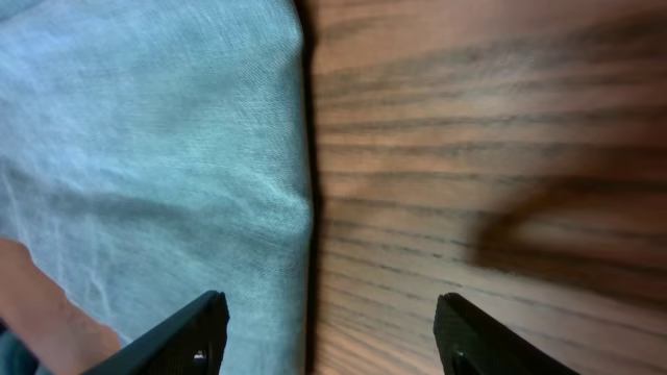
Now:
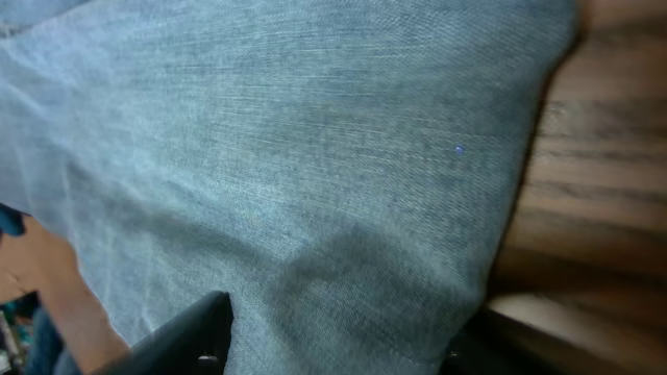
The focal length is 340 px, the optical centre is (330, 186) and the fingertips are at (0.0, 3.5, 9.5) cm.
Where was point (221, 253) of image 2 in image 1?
[149, 216]
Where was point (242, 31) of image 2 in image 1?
[129, 43]
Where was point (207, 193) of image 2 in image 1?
[132, 172]
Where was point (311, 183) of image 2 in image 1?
[195, 150]
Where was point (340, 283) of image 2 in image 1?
[231, 213]
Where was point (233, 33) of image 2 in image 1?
[124, 44]
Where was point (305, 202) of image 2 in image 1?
[195, 165]
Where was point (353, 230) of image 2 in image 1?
[226, 177]
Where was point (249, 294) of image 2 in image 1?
[171, 239]
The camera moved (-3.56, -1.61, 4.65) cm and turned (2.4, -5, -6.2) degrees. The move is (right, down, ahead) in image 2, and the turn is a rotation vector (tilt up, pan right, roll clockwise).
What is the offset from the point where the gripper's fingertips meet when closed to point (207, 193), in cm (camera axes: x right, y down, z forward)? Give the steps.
Same point in image 1: (132, 172)
Lens distortion: small
Without the rotation = (132, 172) rotated by (-2.4, 5, 6.2) degrees = (172, 168)
Parallax in x = 172 - 207 = -35 px
Pixels from centre = 172 - 330 = -158 px
Depth = (focal length · move right - pixels from centre · move ahead) / parallax = (340 · (-3.56) - (-158) · 4.65) / (-35) = (-1210.4 - (-734.7)) / (-35) = -475.7 / (-35) = 13.6 cm
Right of the camera = (x - centre x) · depth / focal length = (207 - 330) · 13.6 / 340 = -4.9 cm
Down from the camera = (y - centre y) · depth / focal length = (193 - 186) · 13.6 / 340 = 0.3 cm
Offset = (right, down, depth) - fingertips = (-4.9, 0.3, 13.6) - (0.0, 3.5, 9.5) = (-4.9, -3.2, 4.1) cm
Between the fingers? no
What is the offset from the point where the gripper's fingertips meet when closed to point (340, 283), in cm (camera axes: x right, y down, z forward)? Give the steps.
Same point in image 1: (231, 213)
Lens distortion: small
Without the rotation = (231, 213) rotated by (-2.4, 5, 6.2) degrees = (259, 218)
Parallax in x = 259 - 340 = -81 px
Pixels from centre = 259 - 330 = -71 px
Depth = (focal length · move right - pixels from centre · move ahead) / parallax = (340 · (-3.56) - (-71) · 4.65) / (-81) = (-1210.4 - (-330.15)) / (-81) = -880.25 / (-81) = 10.9 cm
Right of the camera = (x - centre x) · depth / focal length = (340 - 330) · 10.9 / 340 = 0.3 cm
Down from the camera = (y - centre y) · depth / focal length = (283 - 186) · 10.9 / 340 = 3.1 cm
Offset = (right, down, depth) - fingertips = (0.3, 3.1, 10.9) - (0.0, 3.5, 9.5) = (0.3, -0.4, 1.4) cm
Between the fingers? maybe
